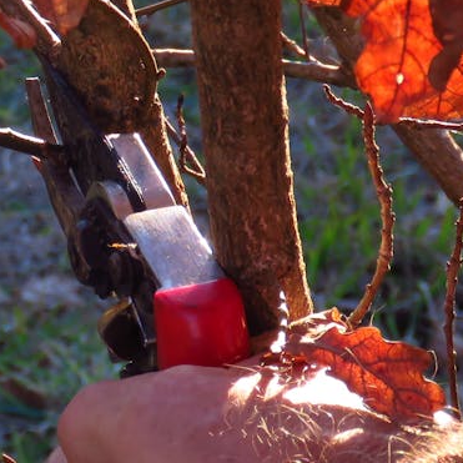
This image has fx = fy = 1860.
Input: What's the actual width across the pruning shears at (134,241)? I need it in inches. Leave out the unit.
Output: 2.0
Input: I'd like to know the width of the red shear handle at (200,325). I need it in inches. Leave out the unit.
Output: 1.2
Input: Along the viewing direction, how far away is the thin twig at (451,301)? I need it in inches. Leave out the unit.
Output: 27.2
